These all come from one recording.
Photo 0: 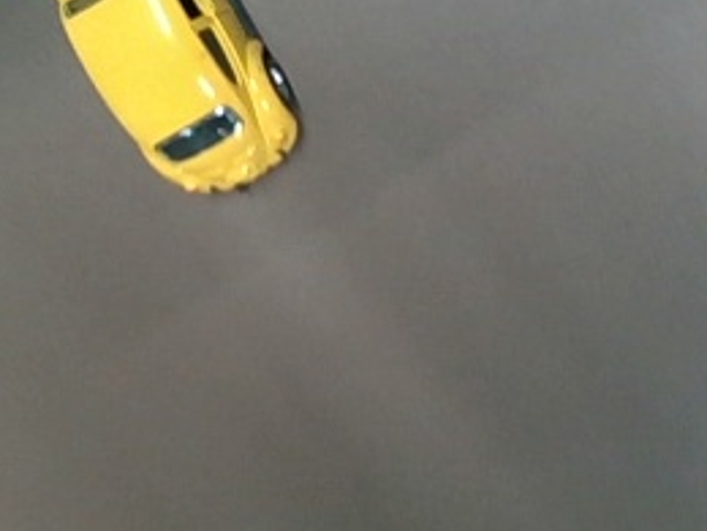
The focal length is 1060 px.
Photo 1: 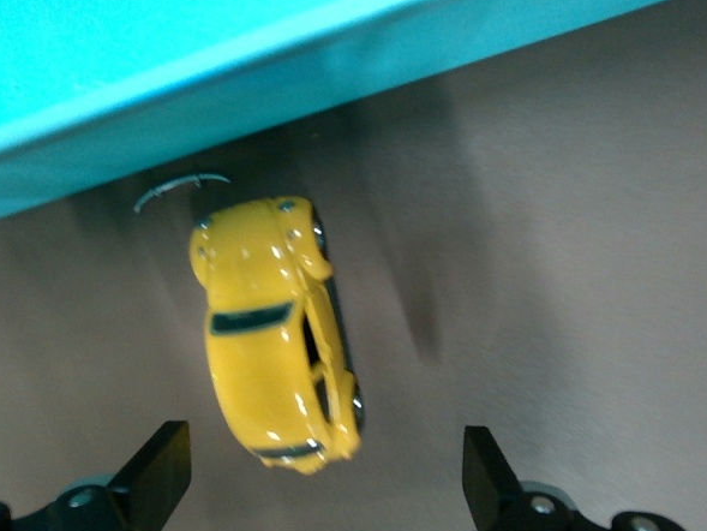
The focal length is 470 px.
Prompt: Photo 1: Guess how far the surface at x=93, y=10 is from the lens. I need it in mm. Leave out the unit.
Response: 183

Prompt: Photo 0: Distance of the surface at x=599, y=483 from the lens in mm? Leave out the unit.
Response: 354

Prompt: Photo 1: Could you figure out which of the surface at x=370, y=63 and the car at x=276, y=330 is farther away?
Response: car at x=276, y=330

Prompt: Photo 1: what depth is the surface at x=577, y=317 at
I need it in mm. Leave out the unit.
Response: 174

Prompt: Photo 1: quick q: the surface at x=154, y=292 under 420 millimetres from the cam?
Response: Yes

